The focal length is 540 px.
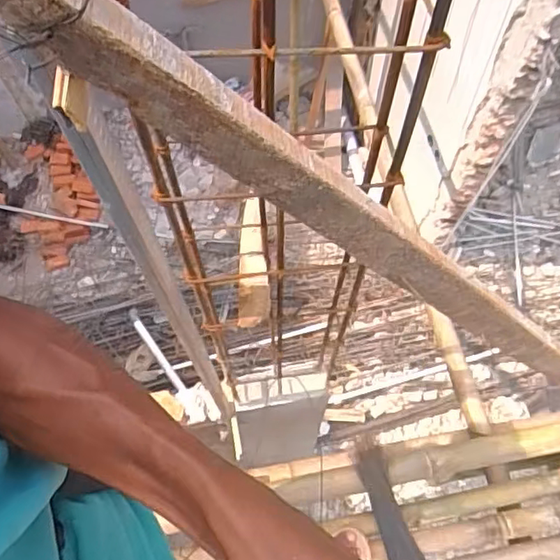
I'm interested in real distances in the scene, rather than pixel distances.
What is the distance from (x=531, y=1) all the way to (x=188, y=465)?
200.1 centimetres

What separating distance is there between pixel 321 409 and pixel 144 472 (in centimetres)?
123.7

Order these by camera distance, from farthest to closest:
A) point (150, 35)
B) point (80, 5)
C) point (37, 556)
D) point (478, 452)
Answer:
point (478, 452), point (37, 556), point (150, 35), point (80, 5)

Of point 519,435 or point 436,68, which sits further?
point 436,68

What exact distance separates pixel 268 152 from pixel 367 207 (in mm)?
112

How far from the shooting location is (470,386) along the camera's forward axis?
1351mm

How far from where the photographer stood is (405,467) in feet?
4.142

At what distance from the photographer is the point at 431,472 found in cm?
125.3

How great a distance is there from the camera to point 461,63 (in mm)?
2449

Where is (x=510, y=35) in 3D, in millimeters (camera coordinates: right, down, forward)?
(831, -887, 1900)

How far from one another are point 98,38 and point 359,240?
10.87 inches

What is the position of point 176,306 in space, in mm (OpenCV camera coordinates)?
(-125, 29, 658)

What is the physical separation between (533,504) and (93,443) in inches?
45.15

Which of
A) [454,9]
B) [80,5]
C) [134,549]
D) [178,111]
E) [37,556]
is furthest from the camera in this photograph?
[454,9]

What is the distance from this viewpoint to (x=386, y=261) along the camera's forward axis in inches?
19.41

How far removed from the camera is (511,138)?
2255mm

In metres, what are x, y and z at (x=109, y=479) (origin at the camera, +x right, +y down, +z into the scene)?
(-0.098, 0.113, 0.324)

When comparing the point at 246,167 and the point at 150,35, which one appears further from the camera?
the point at 246,167

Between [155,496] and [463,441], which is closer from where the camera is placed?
[155,496]

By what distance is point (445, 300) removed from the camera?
58.6 cm

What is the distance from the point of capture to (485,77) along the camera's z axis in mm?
2169

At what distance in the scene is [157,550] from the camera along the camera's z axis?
0.492 meters

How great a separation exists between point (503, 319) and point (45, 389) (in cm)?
51.5
